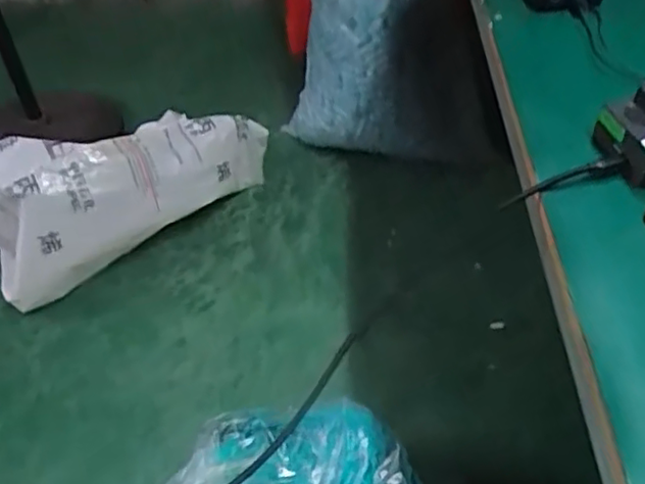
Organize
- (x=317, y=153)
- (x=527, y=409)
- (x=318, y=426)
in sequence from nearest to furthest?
1. (x=318, y=426)
2. (x=527, y=409)
3. (x=317, y=153)

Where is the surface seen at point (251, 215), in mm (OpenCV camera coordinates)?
(-181, -66, 1690)

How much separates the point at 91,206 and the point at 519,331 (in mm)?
943

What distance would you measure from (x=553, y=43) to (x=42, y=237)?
46.52 inches

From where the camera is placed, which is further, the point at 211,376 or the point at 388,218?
the point at 388,218

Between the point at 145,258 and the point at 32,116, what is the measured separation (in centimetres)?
88.3

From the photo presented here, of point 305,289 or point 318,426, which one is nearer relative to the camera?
point 318,426

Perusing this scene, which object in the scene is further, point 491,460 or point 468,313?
point 468,313

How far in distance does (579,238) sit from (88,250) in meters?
1.217

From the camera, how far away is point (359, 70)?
1.499 metres

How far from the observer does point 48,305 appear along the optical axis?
1507 mm

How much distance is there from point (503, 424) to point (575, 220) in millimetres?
716

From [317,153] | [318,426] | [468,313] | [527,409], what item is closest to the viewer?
[318,426]

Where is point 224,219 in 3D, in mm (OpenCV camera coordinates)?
(-262, -61, 1762)

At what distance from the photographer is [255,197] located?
1.731 m

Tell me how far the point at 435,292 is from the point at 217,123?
0.684 metres

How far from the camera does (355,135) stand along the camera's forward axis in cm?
166.4

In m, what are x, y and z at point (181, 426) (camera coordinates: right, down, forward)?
(-0.257, 0.335, 1.204)

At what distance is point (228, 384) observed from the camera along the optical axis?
4.000 feet

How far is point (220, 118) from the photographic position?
5.488 feet

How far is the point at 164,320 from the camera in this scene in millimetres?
1513

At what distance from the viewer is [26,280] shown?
1.513 meters

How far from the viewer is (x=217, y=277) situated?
1.477 meters
